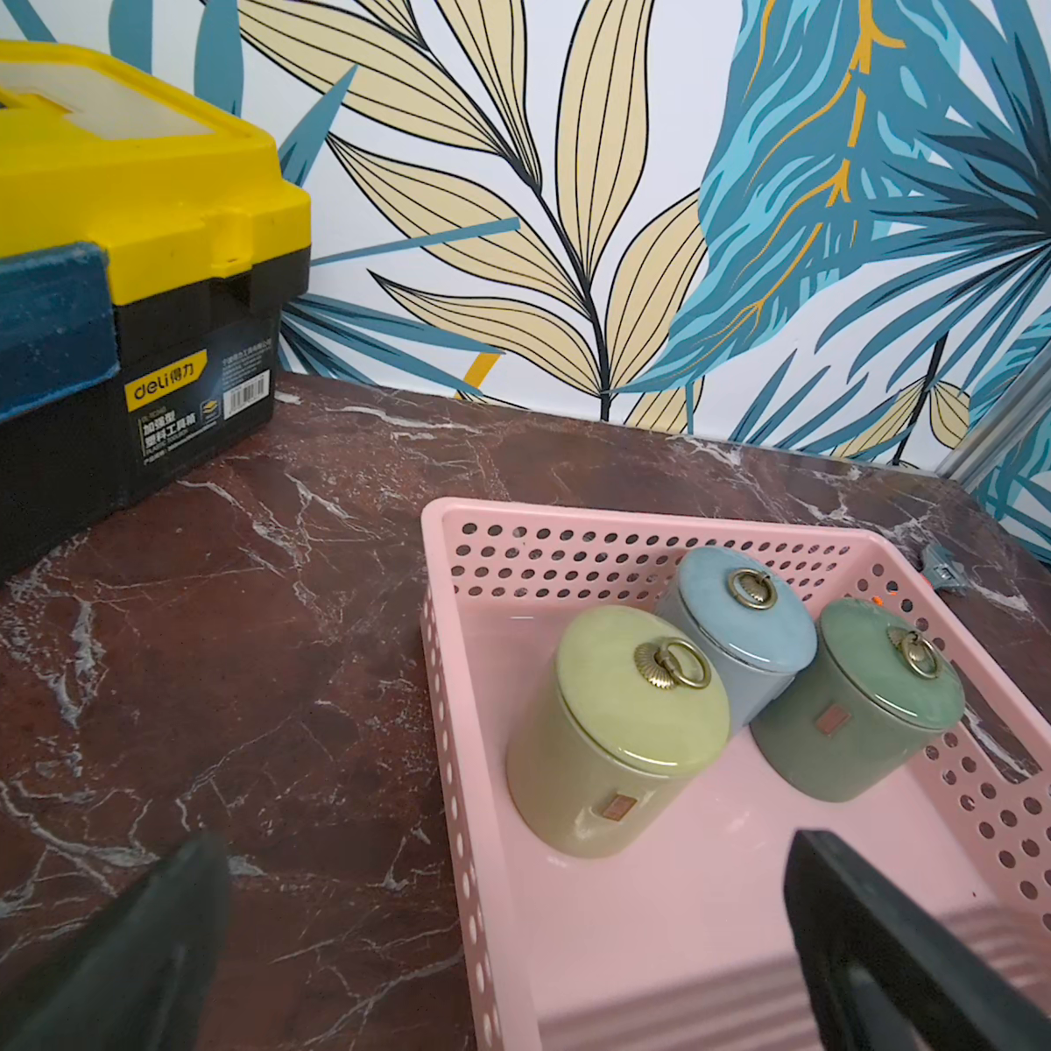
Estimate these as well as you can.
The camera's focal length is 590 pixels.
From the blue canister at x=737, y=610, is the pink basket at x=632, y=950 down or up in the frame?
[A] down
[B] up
[A]
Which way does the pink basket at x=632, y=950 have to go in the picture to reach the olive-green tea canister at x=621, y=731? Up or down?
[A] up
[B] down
[A]
